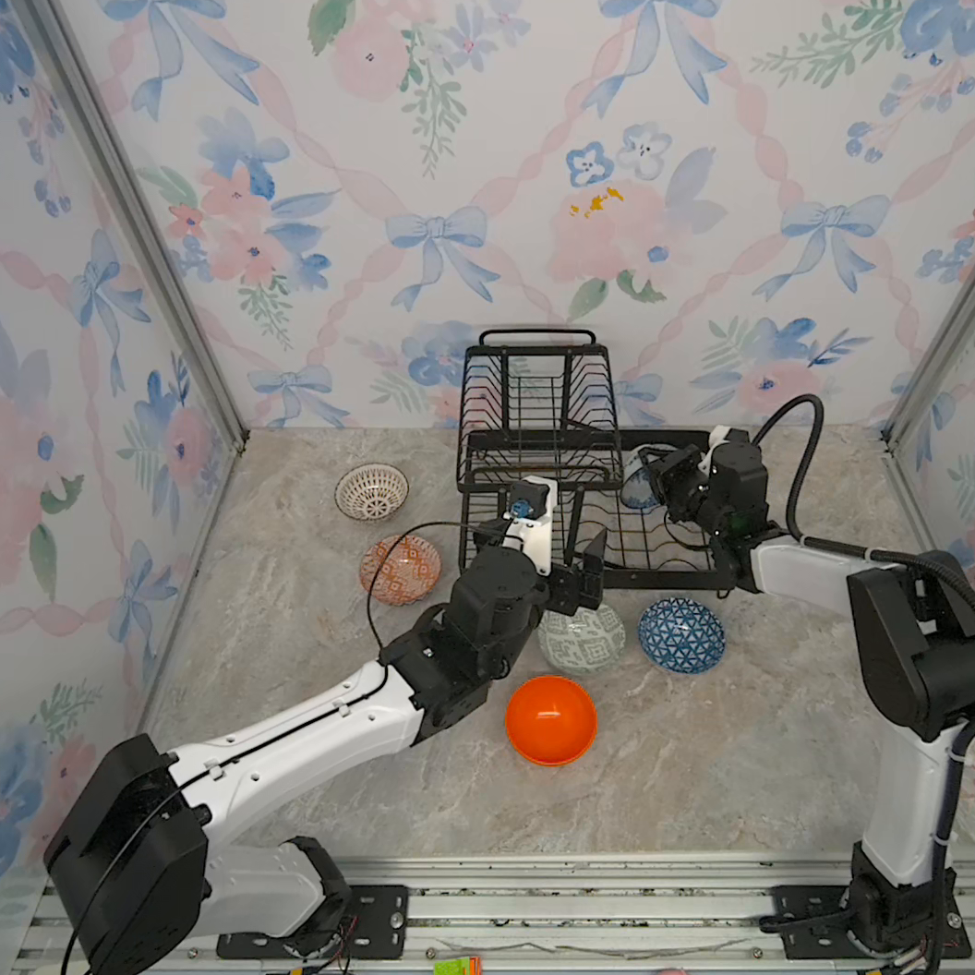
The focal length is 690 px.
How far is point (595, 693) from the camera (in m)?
0.930
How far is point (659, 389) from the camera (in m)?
1.196
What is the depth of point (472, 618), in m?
0.555
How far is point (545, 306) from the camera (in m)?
1.071
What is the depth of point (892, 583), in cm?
56.1
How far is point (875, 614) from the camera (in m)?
0.550
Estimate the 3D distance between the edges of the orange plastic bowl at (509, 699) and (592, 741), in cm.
11.2
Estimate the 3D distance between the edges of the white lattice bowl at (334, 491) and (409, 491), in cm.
11.7
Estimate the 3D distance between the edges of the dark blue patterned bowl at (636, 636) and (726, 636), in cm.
12.0
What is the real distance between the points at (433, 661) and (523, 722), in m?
0.307
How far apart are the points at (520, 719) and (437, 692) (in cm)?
33.2
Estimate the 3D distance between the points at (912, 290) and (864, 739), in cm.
66.2
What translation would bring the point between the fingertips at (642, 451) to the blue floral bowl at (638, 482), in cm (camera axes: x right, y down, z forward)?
-0.7, 4.4, -1.0
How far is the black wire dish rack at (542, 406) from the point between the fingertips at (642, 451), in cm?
15.6
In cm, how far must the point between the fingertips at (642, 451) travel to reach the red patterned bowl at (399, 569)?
39.8
